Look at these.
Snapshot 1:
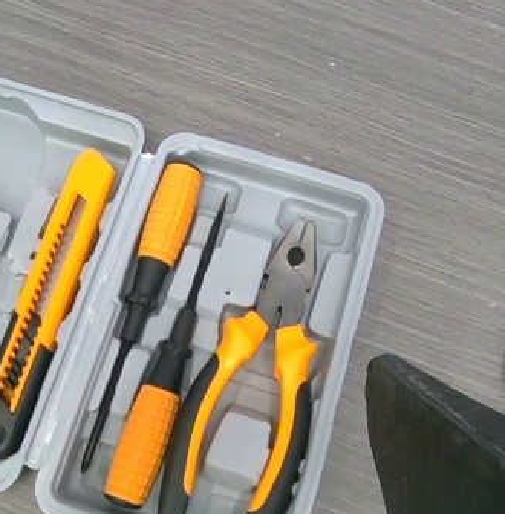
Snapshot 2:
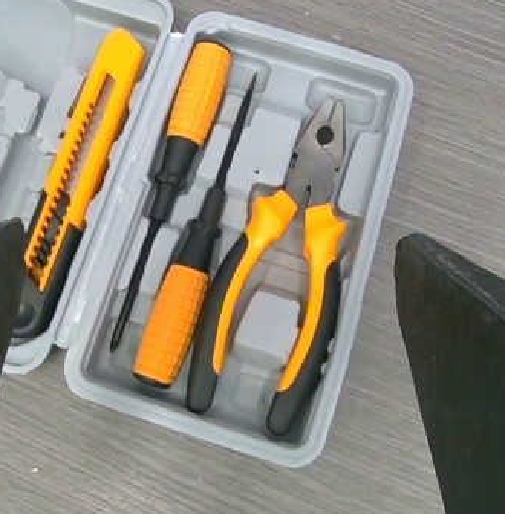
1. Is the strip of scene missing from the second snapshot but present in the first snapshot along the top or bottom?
top
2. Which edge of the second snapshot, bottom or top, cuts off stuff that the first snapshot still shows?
top
